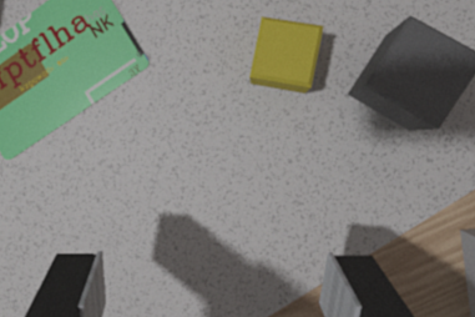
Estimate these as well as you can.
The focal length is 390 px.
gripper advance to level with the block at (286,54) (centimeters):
4.2
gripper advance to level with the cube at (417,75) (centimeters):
2.6
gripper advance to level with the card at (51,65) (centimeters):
8.2
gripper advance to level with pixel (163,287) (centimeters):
3.7
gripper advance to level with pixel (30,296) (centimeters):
4.5
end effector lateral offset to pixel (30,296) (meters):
left by 0.086
